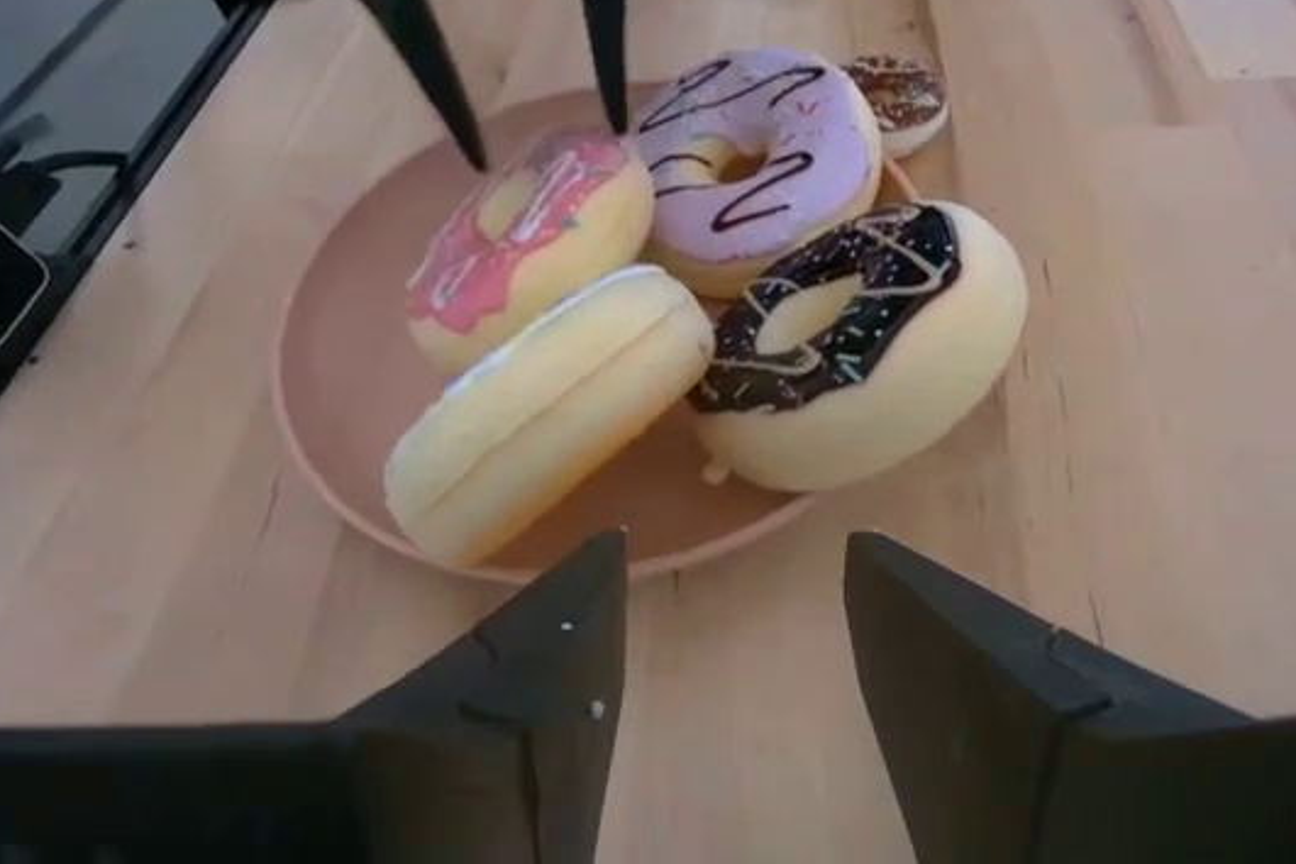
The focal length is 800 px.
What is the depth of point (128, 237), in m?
0.318
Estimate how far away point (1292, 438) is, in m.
0.207
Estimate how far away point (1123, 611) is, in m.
0.187
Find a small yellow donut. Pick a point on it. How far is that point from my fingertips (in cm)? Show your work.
Where the fingertips would meet: pixel (752, 567), depth ≈ 10.9 cm
Small yellow donut: pixel (550, 403), depth ≈ 14.3 cm
Forward = object depth − fingertip depth = 14.3 − 10.9 = 3.4 cm
Right of the fingertips ≈ -3.3 cm
Down from the fingertips ≈ -2.3 cm
Total distance = √(forward² + right² + down²) = √(3.4² + (-3.3)² + (-2.3)²) = 5.3 cm
